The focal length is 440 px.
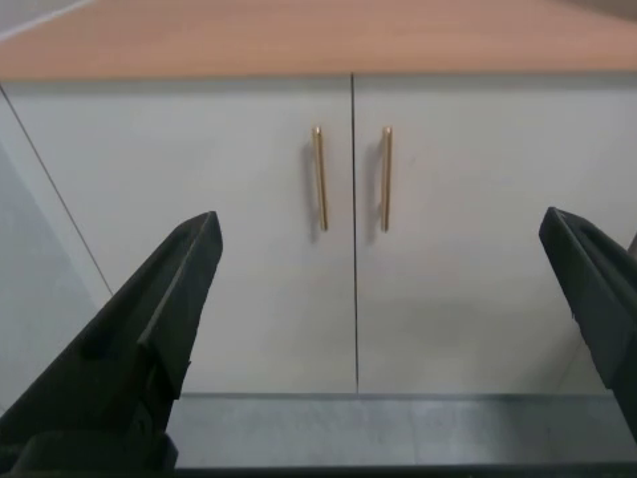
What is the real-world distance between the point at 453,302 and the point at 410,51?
40.4 centimetres

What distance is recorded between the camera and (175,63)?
0.477 m

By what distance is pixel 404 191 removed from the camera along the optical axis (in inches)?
22.25

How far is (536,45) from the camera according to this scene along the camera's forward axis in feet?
1.515

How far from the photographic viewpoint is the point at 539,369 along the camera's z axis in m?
0.802

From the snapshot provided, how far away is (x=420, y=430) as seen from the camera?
3.023 ft

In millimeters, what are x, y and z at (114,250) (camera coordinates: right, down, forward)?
(-304, 17, 674)

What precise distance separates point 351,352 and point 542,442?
1.564ft

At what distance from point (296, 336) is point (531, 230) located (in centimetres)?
42.9

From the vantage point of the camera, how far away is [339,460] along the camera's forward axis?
0.886 m

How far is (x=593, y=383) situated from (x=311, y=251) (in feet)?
2.103

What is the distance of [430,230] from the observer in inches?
23.76

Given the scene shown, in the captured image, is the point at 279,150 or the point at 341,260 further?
the point at 341,260

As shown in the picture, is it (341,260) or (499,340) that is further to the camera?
(499,340)

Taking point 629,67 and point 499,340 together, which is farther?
point 499,340

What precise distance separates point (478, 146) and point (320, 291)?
330 mm

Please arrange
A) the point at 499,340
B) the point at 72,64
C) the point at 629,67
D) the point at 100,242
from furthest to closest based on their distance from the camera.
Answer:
the point at 499,340, the point at 100,242, the point at 72,64, the point at 629,67

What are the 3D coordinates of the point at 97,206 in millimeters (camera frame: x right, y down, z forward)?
(-304, -45, 624)

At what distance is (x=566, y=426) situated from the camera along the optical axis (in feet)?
2.958

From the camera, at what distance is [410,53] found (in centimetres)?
45.4

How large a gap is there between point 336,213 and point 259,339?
317 millimetres

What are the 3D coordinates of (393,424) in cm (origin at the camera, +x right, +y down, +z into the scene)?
(16.4, 40.5, 93.6)

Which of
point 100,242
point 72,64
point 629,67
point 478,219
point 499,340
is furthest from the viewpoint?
point 499,340
